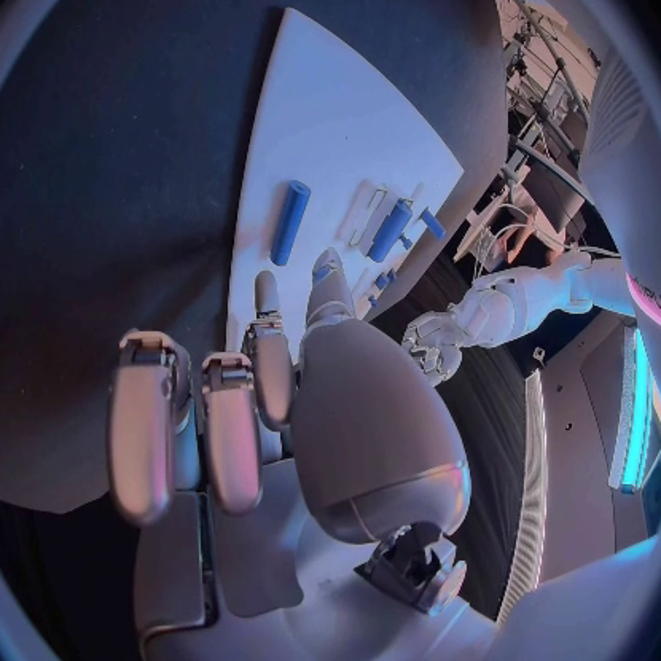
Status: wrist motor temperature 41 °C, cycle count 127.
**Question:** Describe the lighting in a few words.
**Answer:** Dim, with a blue and pink tint.

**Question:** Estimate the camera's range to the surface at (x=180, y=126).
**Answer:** Roughly 2.4in.

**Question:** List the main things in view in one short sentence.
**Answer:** A robot hand, a second robot arm, a white board, several blue parts and some cluttered equipment are in view.

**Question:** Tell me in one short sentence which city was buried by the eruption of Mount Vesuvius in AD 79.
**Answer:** Pompeii was buried by the eruption of Mount Vesuvius in AD 79.

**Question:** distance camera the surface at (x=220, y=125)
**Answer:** Roughly 2.9in.

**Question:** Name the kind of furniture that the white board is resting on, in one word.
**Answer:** Table

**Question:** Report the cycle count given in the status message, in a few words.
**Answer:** 127 cycles.

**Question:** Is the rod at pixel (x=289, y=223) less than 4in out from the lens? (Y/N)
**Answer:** N.

